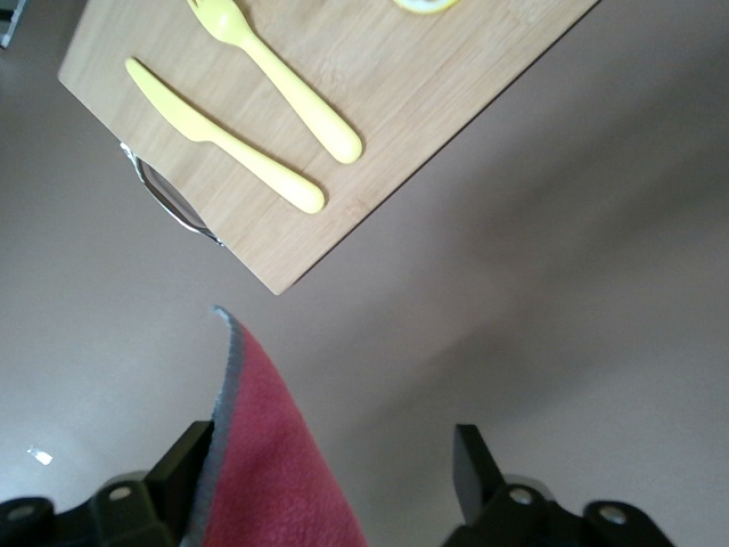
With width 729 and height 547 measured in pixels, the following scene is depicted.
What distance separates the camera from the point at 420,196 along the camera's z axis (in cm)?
31.0

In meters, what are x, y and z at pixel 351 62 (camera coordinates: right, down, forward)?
(-0.010, -0.134, 0.277)

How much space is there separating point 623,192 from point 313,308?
0.24m

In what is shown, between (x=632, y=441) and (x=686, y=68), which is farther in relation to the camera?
(x=632, y=441)

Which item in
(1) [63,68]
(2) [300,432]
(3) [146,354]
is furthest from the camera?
(3) [146,354]

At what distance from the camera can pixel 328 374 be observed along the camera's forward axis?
0.40m

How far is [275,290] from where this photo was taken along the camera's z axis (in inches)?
14.35

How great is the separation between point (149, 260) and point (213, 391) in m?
0.15

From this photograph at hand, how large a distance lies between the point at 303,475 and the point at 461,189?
0.707 feet

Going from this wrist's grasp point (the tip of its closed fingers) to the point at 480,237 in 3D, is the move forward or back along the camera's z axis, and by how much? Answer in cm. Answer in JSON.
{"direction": "forward", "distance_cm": 14.7}

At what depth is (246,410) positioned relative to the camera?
15.6 centimetres

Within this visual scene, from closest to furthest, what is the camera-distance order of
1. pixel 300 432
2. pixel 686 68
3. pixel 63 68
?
pixel 300 432
pixel 686 68
pixel 63 68

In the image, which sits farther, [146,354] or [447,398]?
[146,354]

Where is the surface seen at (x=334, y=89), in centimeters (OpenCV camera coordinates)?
(-2.2, -12.1, 28.6)

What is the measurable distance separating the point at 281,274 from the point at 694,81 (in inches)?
11.60

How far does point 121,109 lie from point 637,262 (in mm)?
389

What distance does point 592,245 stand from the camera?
0.29m

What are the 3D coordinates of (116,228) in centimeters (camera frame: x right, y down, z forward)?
(-22.5, -4.2, 39.3)

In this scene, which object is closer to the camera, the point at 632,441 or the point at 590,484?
the point at 632,441

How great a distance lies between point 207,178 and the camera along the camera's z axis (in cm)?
33.7

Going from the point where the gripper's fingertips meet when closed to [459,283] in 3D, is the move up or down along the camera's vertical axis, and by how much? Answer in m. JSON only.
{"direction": "up", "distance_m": 0.054}

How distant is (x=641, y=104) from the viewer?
253 mm

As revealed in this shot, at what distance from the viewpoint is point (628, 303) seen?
0.993ft

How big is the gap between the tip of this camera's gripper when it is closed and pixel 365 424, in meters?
0.26

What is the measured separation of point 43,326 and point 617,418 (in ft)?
1.87

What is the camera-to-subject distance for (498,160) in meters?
0.29

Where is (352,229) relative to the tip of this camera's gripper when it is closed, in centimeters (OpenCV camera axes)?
(0.0, -9.4, 16.3)
